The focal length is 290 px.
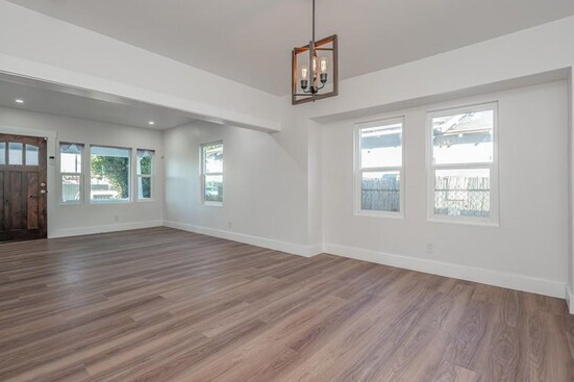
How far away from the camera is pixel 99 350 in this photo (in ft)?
6.96

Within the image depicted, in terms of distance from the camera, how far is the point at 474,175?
3.66 metres

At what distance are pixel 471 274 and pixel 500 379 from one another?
2005 mm

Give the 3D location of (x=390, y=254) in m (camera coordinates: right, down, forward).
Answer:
(1.53, 0.94, 4.32)

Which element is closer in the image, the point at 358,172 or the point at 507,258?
the point at 507,258

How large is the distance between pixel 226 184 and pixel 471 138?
180 inches

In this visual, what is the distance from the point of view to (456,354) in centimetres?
212

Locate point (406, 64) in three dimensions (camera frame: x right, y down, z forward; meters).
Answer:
(1.55, -1.66, 3.69)

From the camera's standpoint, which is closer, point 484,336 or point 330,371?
point 330,371

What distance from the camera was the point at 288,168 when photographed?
16.8 ft

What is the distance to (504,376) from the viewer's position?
1.89m

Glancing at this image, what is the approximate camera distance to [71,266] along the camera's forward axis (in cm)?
418

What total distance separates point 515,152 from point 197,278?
414cm

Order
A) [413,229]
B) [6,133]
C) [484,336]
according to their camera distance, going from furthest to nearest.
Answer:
[6,133] > [413,229] > [484,336]

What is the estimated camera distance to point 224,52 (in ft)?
11.1

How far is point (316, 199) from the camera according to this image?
4.99m

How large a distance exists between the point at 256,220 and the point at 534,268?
4163 millimetres

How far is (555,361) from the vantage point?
6.68ft

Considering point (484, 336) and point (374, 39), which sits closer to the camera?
point (484, 336)

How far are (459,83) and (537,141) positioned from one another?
1.04 meters

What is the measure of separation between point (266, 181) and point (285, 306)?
9.67 feet

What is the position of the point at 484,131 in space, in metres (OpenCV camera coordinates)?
(2.47, -0.75, 3.58)

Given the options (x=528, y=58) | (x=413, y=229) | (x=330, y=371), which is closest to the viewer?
(x=330, y=371)
